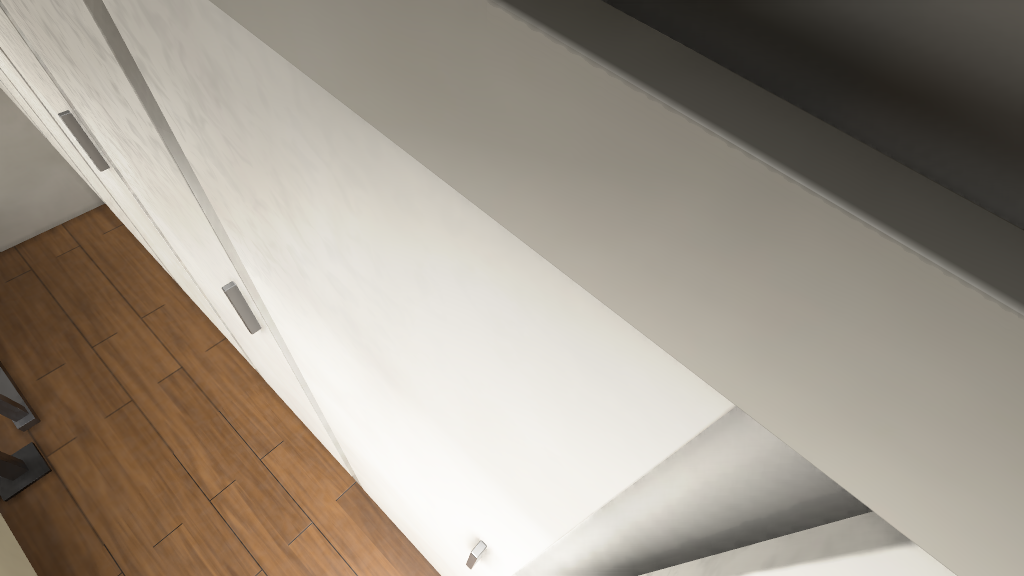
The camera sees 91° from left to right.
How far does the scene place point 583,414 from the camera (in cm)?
24.8

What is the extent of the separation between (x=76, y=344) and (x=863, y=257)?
379.3cm

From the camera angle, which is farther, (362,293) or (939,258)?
(362,293)

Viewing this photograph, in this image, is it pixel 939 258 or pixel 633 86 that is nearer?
pixel 939 258

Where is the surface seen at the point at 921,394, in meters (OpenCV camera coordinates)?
(0.094, 0.024, 0.116)

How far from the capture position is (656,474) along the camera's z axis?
35.2 centimetres

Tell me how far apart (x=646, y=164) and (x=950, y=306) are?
70mm

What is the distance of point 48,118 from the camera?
1.56 m

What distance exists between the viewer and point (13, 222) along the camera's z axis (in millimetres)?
3104

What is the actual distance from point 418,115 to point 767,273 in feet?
0.43

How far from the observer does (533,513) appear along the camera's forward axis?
41.9 centimetres

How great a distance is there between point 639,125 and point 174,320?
357.5 centimetres

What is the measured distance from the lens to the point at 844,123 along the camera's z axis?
147 mm

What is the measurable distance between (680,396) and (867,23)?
4.91 inches

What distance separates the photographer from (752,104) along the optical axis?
0.393 feet

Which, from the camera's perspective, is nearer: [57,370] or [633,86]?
[633,86]

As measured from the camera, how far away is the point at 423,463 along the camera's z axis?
636 mm

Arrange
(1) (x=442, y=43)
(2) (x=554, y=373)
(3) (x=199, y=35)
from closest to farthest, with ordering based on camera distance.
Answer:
(1) (x=442, y=43) < (2) (x=554, y=373) < (3) (x=199, y=35)

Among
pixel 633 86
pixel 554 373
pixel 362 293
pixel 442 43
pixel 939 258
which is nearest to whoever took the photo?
pixel 939 258

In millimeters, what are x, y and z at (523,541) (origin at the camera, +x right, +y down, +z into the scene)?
(12, 255, 508)

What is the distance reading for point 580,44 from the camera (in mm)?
125

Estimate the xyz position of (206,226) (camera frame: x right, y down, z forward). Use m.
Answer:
(-0.424, -0.085, 0.701)

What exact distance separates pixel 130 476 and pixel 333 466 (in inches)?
38.66
